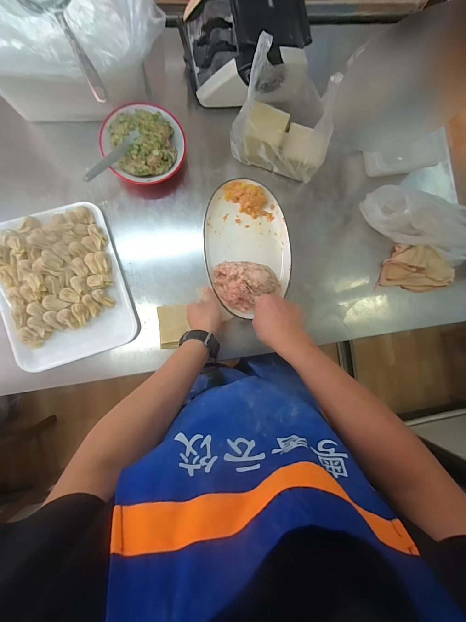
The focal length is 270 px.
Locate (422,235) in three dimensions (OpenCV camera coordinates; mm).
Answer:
(468, -187, 674)

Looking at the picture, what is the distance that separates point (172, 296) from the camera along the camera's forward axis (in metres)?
0.634

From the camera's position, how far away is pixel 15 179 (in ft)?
1.992

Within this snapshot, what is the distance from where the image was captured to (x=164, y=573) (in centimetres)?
17.7

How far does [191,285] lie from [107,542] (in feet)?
1.635

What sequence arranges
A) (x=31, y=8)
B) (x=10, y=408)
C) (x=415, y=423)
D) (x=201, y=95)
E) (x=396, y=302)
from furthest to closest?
(x=415, y=423)
(x=10, y=408)
(x=396, y=302)
(x=201, y=95)
(x=31, y=8)

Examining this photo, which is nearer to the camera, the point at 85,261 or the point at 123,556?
the point at 123,556

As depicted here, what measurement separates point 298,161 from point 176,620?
0.667 m

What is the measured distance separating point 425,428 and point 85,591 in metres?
2.097

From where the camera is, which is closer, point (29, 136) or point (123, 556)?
point (123, 556)

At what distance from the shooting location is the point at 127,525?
208 mm

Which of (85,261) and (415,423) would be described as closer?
(85,261)

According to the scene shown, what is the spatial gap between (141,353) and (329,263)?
1.654 feet

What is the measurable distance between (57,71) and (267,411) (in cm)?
62.3

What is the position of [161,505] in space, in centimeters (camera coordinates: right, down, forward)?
(-5.9, 16.0, 22.4)

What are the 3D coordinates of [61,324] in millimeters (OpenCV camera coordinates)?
(-364, 29, 579)

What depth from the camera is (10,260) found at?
0.574m

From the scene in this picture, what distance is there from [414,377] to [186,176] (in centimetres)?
169.8

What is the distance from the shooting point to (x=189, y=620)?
0.152m

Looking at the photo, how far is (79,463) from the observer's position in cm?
30.8

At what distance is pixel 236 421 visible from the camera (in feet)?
1.037

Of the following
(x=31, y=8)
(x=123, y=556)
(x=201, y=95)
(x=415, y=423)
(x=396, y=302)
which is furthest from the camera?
(x=415, y=423)

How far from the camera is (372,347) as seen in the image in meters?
1.648
